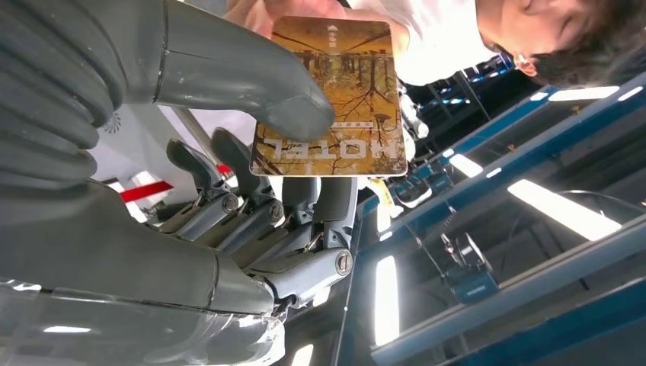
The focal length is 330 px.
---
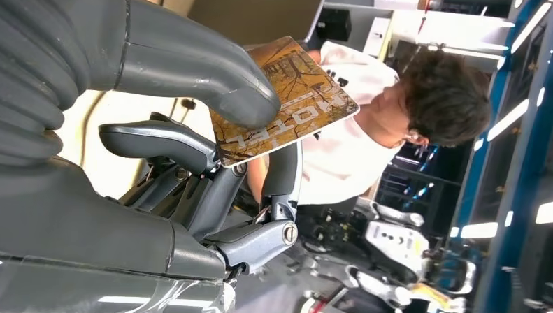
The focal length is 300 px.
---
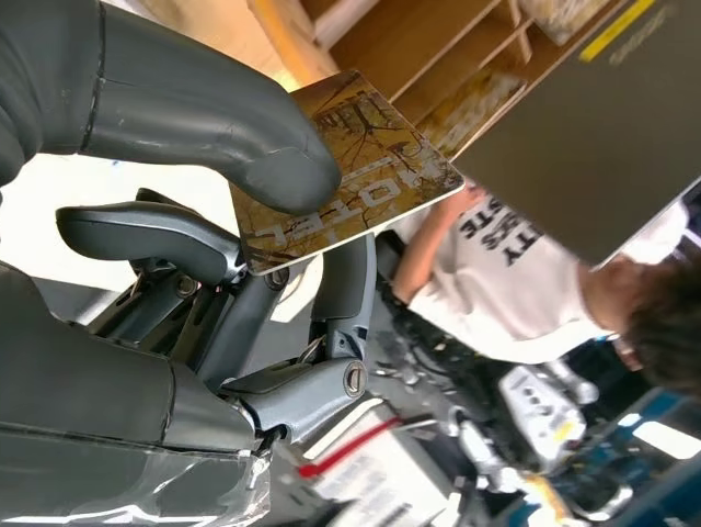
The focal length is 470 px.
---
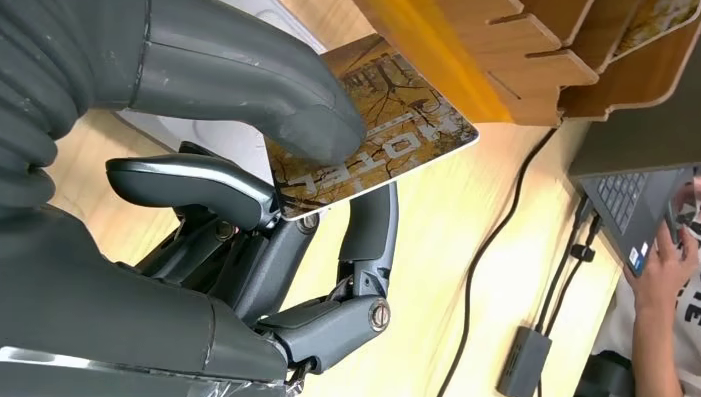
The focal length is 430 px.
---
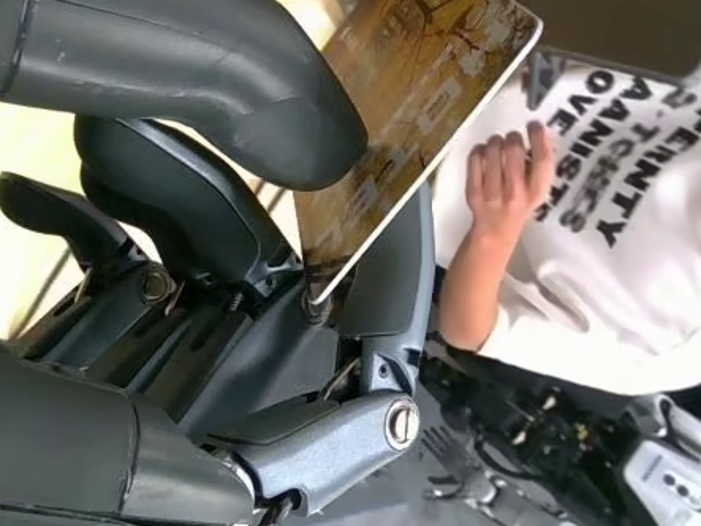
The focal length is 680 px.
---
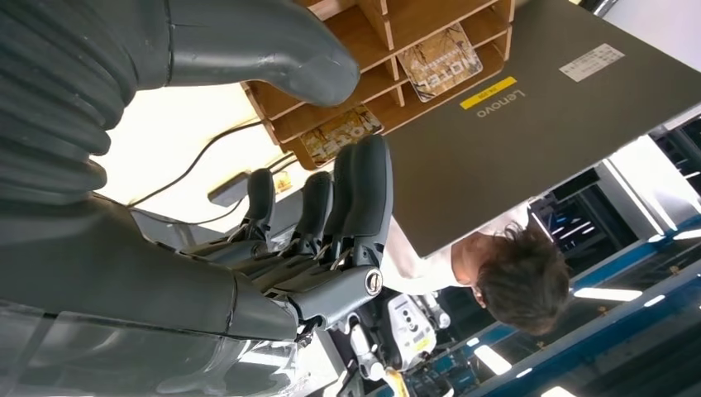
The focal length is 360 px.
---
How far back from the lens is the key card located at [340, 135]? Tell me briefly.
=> The camera is 0.8 ft from the key card located at [340, 135].
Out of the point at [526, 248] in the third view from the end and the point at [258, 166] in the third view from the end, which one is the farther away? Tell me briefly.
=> It would be the point at [526, 248] in the third view from the end.
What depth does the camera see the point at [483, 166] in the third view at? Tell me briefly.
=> That's 1.4 ft.
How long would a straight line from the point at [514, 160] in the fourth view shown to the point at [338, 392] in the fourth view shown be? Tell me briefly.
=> They're about 0.8 ft apart.
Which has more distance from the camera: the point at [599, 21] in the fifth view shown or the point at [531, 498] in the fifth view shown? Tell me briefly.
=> The farther one is the point at [531, 498] in the fifth view shown.
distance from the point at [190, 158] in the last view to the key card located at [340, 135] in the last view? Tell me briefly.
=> Estimated: 0.9 ft.
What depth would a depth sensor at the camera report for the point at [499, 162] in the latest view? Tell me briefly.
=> Depth: 1.3 ft.
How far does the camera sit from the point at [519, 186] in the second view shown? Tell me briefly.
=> Maybe 11.4 ft.
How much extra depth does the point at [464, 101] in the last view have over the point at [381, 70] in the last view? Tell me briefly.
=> 0.5 ft.
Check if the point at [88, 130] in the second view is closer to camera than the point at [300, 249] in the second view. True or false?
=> true
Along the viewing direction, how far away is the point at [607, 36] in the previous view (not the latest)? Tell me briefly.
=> 0.9 ft or so.
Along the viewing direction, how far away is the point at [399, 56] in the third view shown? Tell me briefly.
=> The camera is 0.8 ft from the point at [399, 56] in the third view shown.
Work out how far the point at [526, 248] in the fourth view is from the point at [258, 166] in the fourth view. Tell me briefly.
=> Just about 1.0 ft.
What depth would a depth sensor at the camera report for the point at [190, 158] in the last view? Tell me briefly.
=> Close to 1.4 ft.
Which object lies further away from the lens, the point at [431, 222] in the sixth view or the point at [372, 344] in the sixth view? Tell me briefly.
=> The point at [372, 344] in the sixth view is further.
